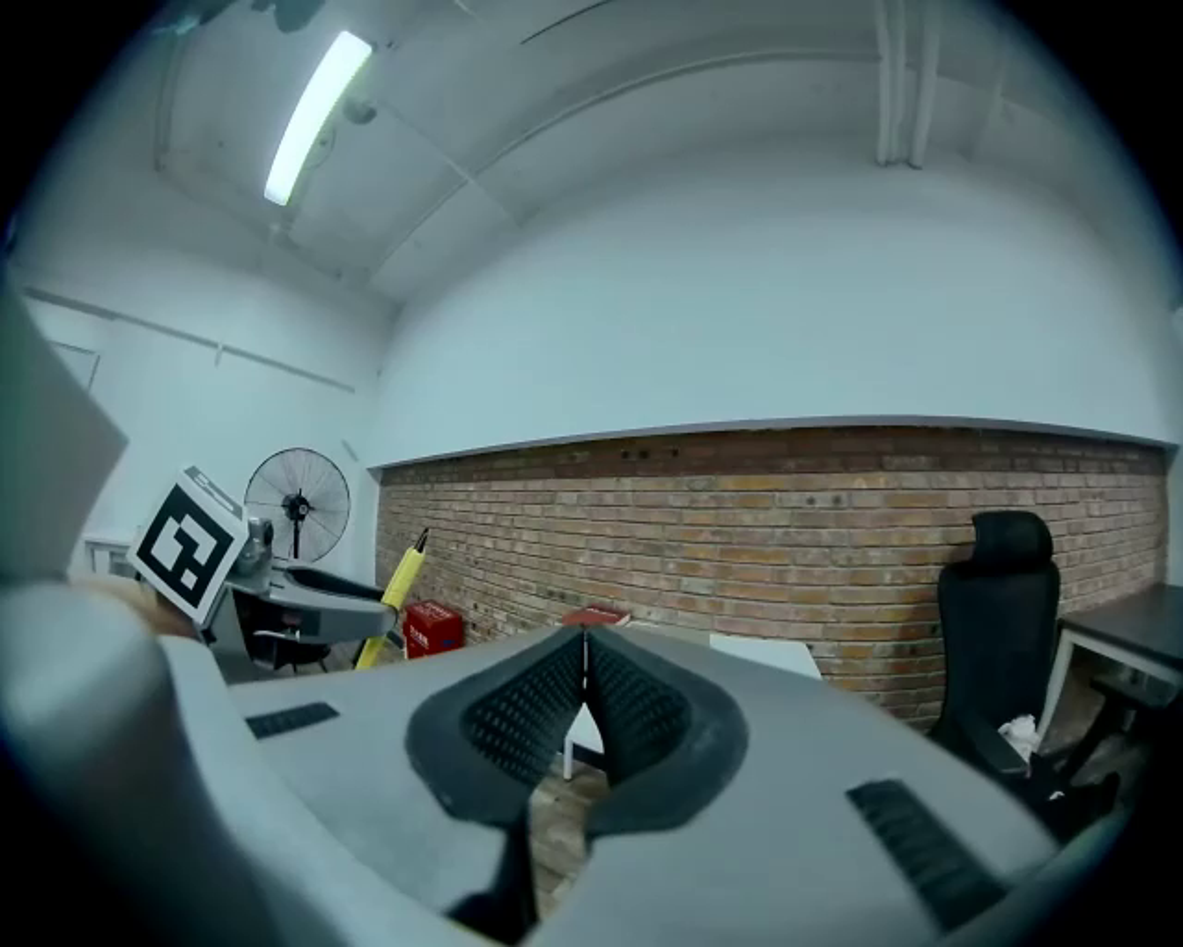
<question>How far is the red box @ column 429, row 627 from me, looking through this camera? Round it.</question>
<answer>~116 cm</answer>
